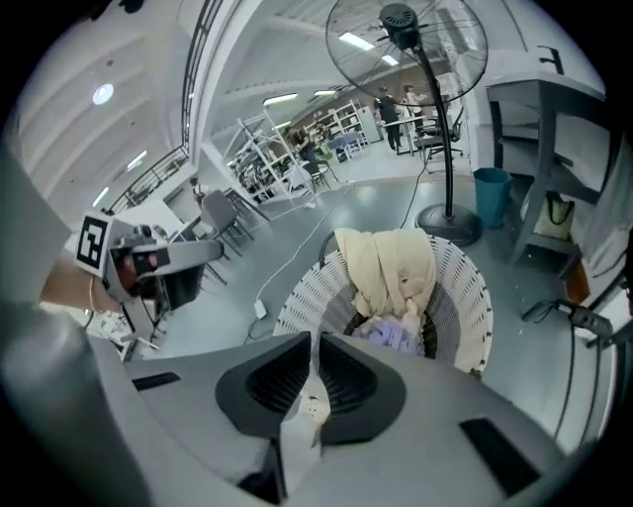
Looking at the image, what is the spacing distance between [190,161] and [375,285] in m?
6.858

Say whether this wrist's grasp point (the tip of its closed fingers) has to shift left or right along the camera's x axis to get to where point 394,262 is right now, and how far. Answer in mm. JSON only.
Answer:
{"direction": "right", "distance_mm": 218}

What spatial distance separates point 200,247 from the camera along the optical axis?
5.43 inches

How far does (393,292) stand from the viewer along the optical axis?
390 mm

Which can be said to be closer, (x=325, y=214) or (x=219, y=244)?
(x=219, y=244)

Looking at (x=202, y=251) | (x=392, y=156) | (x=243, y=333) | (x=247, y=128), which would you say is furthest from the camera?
(x=392, y=156)

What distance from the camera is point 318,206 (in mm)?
1745

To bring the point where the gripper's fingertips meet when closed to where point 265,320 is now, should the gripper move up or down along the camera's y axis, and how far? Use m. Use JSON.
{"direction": "down", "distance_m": 0.334}

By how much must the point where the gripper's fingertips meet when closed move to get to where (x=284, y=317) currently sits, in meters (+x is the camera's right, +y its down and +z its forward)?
(-0.066, 0.086, 0.233)

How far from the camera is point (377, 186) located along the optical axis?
57.71 inches

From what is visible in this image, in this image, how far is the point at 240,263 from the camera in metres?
1.649

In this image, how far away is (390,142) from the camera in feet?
9.177

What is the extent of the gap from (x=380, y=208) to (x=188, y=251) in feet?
4.238

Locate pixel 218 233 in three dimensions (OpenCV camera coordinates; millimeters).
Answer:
(-1066, -287, 1465)

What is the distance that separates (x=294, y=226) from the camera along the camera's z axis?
165.5 cm

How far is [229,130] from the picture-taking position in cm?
325.2

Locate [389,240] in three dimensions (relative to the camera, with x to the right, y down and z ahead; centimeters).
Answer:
(18.9, -4.8, 35.3)

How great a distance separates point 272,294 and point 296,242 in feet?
1.845

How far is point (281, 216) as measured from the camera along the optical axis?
2154 mm

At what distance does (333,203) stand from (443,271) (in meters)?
1.479

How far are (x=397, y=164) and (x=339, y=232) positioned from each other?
9.576 feet

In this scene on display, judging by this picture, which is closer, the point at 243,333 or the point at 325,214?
the point at 243,333

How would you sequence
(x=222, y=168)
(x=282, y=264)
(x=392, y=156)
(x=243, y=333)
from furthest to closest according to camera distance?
(x=222, y=168)
(x=392, y=156)
(x=282, y=264)
(x=243, y=333)

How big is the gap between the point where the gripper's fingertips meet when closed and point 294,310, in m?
0.269

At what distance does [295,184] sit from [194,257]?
3410 millimetres

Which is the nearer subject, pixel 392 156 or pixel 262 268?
pixel 262 268

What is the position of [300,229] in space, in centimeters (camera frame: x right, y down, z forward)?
(-15.2, -31.2, 153.3)
